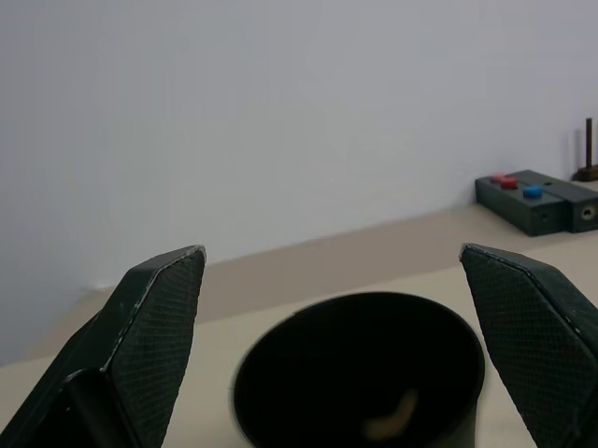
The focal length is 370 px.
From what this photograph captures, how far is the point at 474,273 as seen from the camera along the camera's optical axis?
0.096 m

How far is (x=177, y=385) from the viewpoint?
0.261 ft

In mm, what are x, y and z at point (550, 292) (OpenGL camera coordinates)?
(46, -12, -67)

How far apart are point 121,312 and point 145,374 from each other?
1.2 centimetres

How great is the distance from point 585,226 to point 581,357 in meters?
0.474

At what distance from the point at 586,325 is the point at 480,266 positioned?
0.032 metres

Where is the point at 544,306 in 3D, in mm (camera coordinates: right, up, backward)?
(45, -15, -67)

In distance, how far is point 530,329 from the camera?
71 mm

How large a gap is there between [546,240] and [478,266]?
425mm

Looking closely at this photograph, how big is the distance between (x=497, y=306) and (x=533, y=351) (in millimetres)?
15

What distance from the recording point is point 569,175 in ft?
1.991

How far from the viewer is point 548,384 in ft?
0.218

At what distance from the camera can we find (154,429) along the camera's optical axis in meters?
0.068

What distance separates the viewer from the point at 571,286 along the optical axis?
0.069 metres

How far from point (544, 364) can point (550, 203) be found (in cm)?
45.7

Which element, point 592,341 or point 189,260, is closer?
point 592,341

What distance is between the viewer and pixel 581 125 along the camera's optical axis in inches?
22.98

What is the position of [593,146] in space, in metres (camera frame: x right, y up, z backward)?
(0.479, 0.132, -0.591)

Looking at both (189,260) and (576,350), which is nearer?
(576,350)

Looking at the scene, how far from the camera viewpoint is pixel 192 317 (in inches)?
3.58
